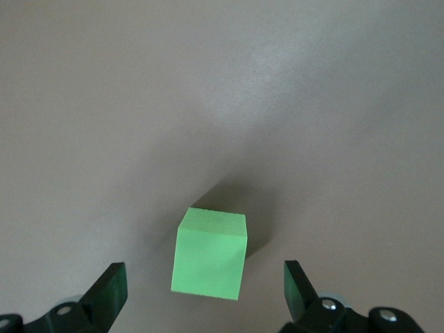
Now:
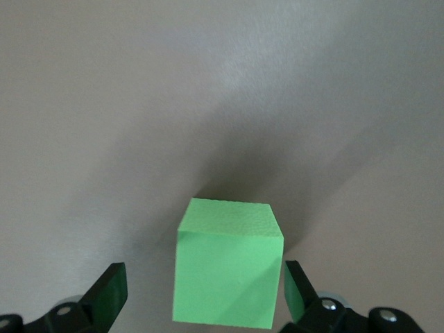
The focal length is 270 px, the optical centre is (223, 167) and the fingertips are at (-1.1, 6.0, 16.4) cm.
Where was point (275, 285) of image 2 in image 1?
[240, 269]
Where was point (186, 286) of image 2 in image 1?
[181, 267]
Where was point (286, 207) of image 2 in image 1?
[259, 217]
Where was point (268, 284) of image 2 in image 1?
[236, 268]
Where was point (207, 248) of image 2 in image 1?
[197, 241]
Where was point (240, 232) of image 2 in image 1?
[219, 232]
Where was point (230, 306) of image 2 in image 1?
[210, 282]
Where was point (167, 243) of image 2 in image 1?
[170, 238]
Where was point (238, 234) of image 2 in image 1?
[217, 234]
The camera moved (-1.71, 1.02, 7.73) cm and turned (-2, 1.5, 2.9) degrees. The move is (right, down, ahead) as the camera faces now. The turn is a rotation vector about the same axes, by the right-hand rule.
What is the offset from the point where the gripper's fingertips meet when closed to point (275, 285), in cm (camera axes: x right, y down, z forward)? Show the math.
In image 1: (240, 269)
Lens distortion: small
Without the rotation = (240, 269) rotated by (2, -1.5, -2.9) degrees = (238, 257)
Disparity in x = 238 - 275 = -37 px
Pixels from centre = 238 - 223 = 15 px
Depth = (focal length * move right - pixels from centre * move ahead) / disparity = (270 * (-1.71) - 15 * 7.73) / (-37) = (-461.7 - 115.95) / (-37) = -577.65 / (-37) = 15.6 cm
Right of the camera = (x - centre x) * depth / focal length = (275 - 223) * 15.6 / 270 = 3.0 cm
Down from the camera = (y - centre y) * depth / focal length = (285 - 167) * 15.6 / 270 = 6.8 cm
From the fingertips = (right, down, depth) - fingertips = (3.0, 6.8, 15.6) - (-1.1, 6.0, 16.4) = (4.1, 0.8, -0.8) cm
Between the fingers? maybe
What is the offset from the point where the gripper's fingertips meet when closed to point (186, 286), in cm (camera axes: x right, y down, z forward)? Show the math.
In image 1: (181, 267)
Lens distortion: small
Without the rotation = (181, 267) rotated by (2, -1.5, -2.9) degrees = (179, 259)
Disparity in y = 259 - 286 = -27 px
Pixels from centre = 259 - 167 = 92 px
Depth = (focal length * move down - pixels from centre * move ahead) / disparity = (270 * 1.02 - 92 * 7.73) / (-27) = (275.4 - 711.16) / (-27) = -435.76 / (-27) = 16.1 cm
Right of the camera = (x - centre x) * depth / focal length = (186 - 223) * 16.1 / 270 = -2.2 cm
Down from the camera = (y - centre y) * depth / focal length = (286 - 167) * 16.1 / 270 = 7.1 cm
From the fingertips = (right, down, depth) - fingertips = (-2.2, 7.1, 16.1) - (-1.1, 6.0, 16.4) = (-1.1, 1.1, -0.3) cm
Between the fingers? maybe
